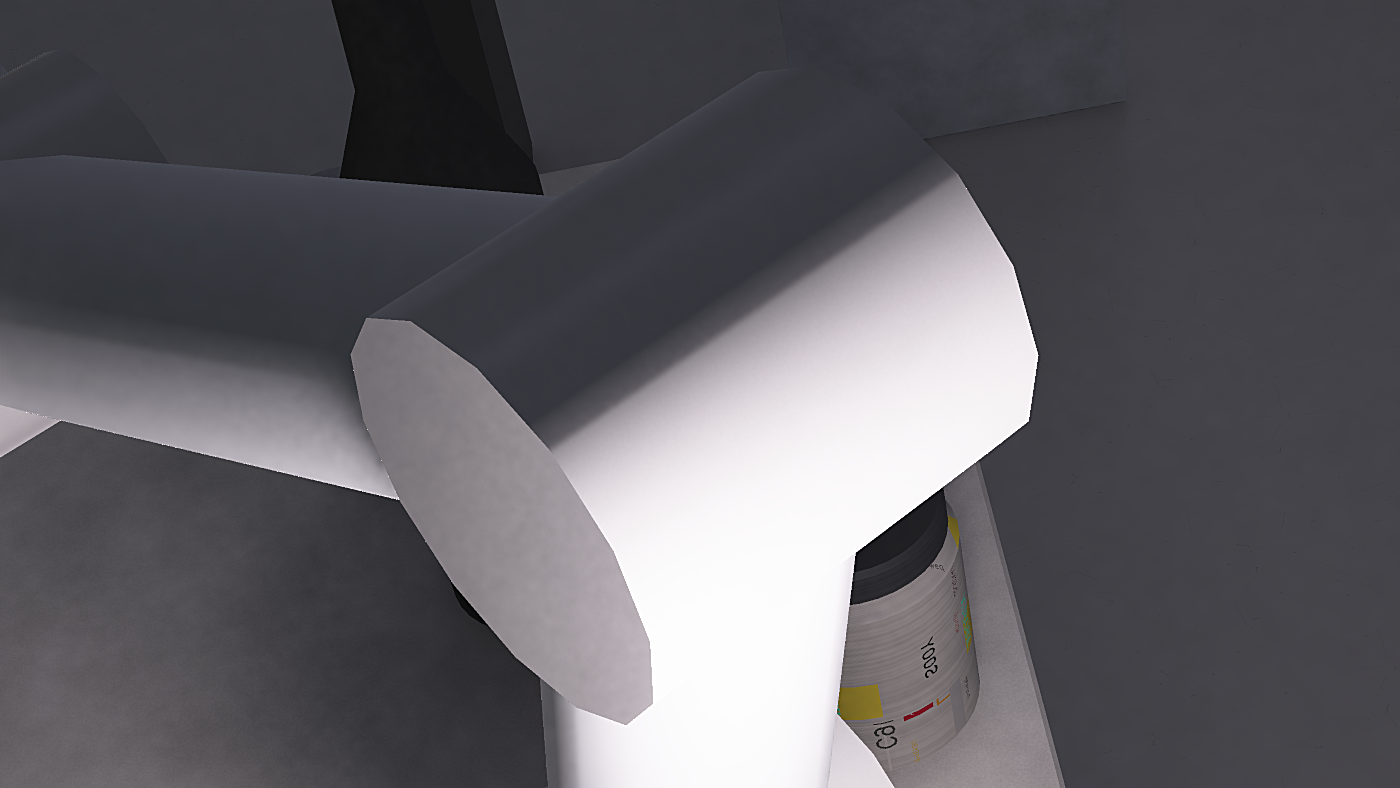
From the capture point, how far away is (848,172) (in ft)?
1.50

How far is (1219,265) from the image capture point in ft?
8.26

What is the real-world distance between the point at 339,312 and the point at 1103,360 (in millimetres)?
1987

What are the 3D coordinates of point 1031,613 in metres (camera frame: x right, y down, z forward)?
(0.300, 0.199, 2.193)

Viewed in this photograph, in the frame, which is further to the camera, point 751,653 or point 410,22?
point 410,22

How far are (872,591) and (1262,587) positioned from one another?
1.43 m

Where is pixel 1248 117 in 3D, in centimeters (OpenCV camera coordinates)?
(61.1, -30.8, 270.2)

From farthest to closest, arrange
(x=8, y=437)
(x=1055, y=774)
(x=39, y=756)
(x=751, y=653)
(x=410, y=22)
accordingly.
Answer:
1. (x=39, y=756)
2. (x=1055, y=774)
3. (x=410, y=22)
4. (x=8, y=437)
5. (x=751, y=653)

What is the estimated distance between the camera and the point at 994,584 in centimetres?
93.8

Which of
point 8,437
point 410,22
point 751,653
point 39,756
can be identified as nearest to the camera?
point 751,653

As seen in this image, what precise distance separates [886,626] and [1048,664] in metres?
1.35

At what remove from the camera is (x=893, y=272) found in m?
0.45

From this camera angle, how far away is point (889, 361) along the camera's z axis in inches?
17.71

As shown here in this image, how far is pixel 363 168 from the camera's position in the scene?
838mm

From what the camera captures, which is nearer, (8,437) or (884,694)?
(8,437)

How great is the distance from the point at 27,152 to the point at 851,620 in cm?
31.9

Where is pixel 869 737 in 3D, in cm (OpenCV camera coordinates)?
(6.0, 12.1, 85.7)

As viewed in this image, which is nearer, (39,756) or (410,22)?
(410,22)

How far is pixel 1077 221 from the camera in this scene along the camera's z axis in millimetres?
2613

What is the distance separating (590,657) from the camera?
462 mm

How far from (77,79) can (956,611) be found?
355mm

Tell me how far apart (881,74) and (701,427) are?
2.31 metres

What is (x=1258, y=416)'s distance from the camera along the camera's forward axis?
233.7 centimetres
